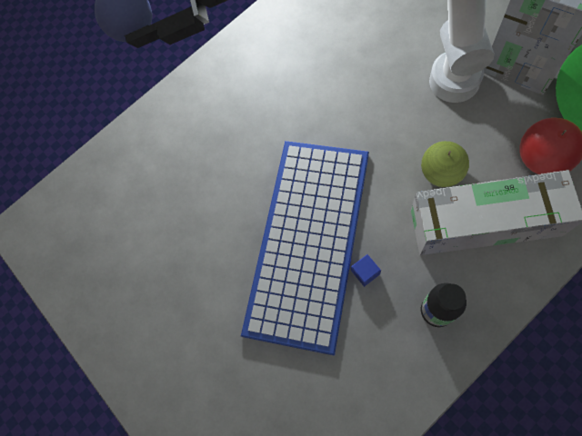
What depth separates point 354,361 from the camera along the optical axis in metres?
0.663

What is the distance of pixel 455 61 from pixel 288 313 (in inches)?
16.13

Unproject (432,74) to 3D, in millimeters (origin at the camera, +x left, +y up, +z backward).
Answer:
(-214, 218, -753)

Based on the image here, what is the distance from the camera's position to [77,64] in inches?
69.51

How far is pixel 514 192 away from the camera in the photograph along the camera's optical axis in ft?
2.089

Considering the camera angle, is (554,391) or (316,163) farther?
(554,391)

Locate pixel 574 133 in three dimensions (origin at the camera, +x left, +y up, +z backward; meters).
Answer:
(-0.371, 0.112, -0.652)

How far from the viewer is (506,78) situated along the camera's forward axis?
76.2 cm

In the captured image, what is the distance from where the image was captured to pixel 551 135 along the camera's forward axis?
654mm

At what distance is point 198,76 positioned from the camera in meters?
0.842

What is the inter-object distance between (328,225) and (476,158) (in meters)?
0.243

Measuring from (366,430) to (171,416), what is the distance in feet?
0.853

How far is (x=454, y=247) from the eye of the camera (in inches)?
26.60

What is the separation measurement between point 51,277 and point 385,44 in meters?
0.644

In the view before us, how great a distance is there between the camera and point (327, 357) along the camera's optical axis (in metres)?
0.669

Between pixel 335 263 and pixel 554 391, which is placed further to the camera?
pixel 554 391

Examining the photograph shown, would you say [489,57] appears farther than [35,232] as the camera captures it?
No
